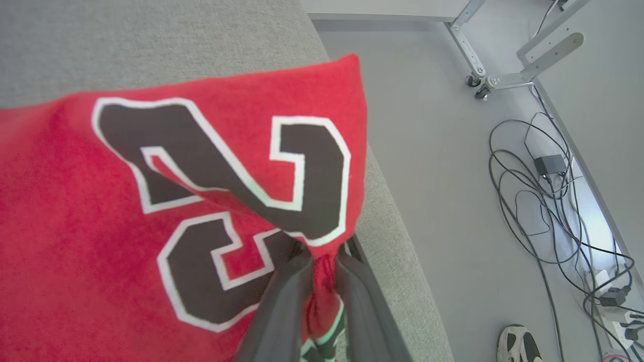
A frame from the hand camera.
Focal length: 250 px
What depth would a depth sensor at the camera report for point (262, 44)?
8.7 inches.
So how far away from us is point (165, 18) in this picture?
7.7 inches.
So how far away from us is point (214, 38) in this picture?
8.0 inches.
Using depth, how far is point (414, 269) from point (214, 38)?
10.3 inches.
